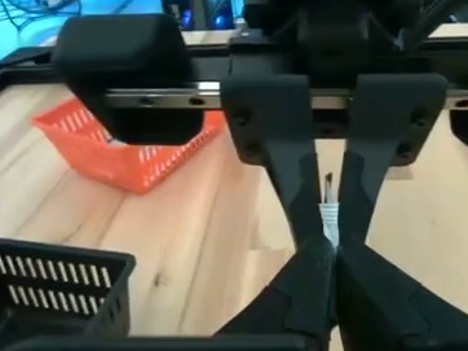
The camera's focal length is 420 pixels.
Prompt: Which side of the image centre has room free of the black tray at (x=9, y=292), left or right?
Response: Right.

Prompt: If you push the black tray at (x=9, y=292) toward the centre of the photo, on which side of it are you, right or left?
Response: Left.

